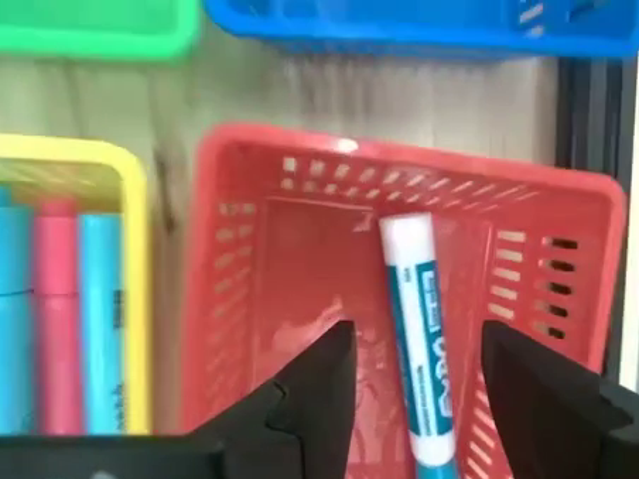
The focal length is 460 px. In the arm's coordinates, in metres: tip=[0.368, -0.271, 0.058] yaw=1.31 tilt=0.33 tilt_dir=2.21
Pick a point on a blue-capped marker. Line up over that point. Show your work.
Blue-capped marker: pixel (419, 352)
Going straight down, the gripper lands at: (367, 290)
Error right in the picture ≈ 0.014 m
Error up in the picture ≈ -0.019 m
Picture right, in the arm's axes = (cos(yaw), sin(yaw)) = (cos(1.31), sin(1.31)) = (0.258, 0.966)
Picture up, in the arm's axes = (-sin(yaw), cos(yaw)) = (-0.966, 0.258)
Move = error right · picture right + error up · picture up = 0.014 · (0.258, 0.966) + (-0.019) · (-0.966, 0.258) = (0.022, 0.009) m
Target = tip + move = (0.368, -0.271) + (0.022, 0.009) = (0.390, -0.262) m
Length of the move = √(0.022² + 0.009²) = 0.024 m
Already lined up (within 0.02 m)? 0.024 ≥ 0.02, so no
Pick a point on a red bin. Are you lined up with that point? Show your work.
Red bin: pixel (260, 212)
Going straight down, the gripper lands at: (367, 290)
Error right in the picture ≈ -0.038 m
Error up in the picture ≈ 0.028 m
Picture right, in the arm's axes = (cos(yaw), sin(yaw)) = (cos(1.31), sin(1.31)) = (0.258, 0.966)
Picture up, in the arm's axes = (-sin(yaw), cos(yaw)) = (-0.966, 0.258)
Move = error right · picture right + error up · picture up = -0.038 · (0.258, 0.966) + 0.028 · (-0.966, 0.258) = (-0.037, -0.029) m
Target = tip + move = (0.368, -0.271) + (-0.037, -0.029) = (0.331, -0.300) m
Length of the move = √((-0.037)² + (-0.029)²) = 0.047 m
Lined up (within 0.02 m)? 0.047 ≥ 0.02, so no
